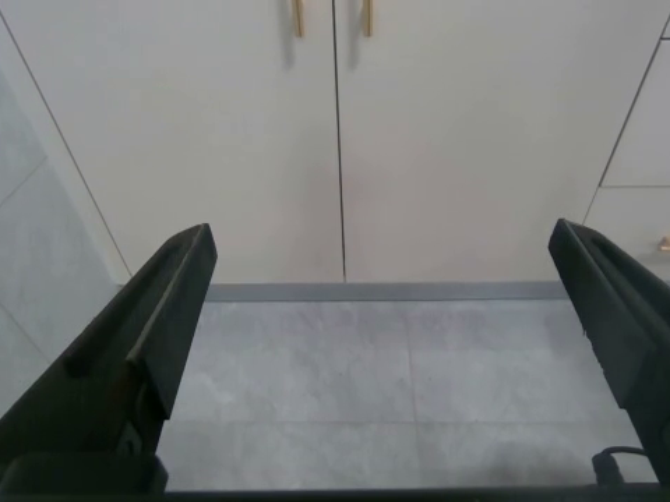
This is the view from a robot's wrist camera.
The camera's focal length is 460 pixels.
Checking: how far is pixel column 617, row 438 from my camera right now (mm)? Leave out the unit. 747
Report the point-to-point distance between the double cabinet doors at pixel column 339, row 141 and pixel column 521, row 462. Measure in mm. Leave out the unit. 598
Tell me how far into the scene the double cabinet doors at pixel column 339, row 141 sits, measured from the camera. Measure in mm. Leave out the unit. 675
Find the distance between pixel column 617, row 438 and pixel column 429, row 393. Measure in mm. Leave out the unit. 327
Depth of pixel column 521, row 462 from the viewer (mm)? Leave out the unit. 728
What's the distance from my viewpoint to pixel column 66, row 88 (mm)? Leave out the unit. 634
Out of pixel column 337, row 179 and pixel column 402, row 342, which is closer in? pixel column 337, row 179
